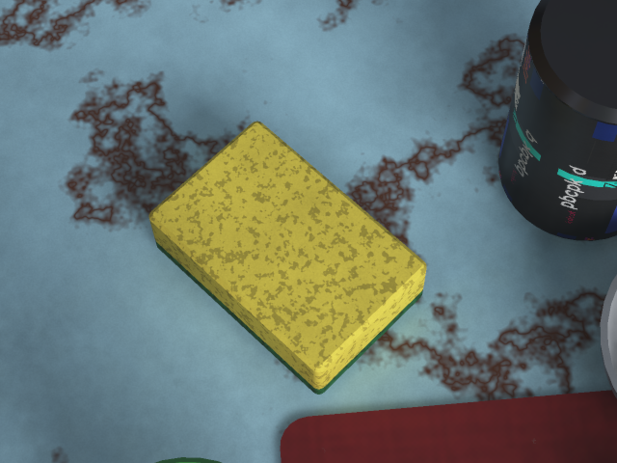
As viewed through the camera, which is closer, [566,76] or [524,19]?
[566,76]

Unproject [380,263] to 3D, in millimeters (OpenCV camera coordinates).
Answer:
(30, 14, 558)

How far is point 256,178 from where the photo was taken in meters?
0.58

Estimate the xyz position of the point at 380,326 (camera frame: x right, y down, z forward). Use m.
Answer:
(0.030, 0.040, 0.564)

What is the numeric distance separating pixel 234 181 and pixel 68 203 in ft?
0.28

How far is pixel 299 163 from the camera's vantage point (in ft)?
1.90

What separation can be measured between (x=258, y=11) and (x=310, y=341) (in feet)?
0.62

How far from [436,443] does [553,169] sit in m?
0.12

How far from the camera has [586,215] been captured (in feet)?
1.87

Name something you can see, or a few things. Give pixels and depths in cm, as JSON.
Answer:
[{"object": "sponge", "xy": [288, 256], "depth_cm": 56.1}]

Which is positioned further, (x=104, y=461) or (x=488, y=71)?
(x=488, y=71)

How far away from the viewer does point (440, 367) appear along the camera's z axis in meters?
0.57

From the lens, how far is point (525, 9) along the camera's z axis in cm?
65.0

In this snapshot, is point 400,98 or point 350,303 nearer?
point 350,303

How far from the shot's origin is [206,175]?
1.896ft

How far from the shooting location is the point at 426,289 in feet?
1.93

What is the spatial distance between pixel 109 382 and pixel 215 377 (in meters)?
0.04

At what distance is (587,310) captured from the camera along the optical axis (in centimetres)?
58.2
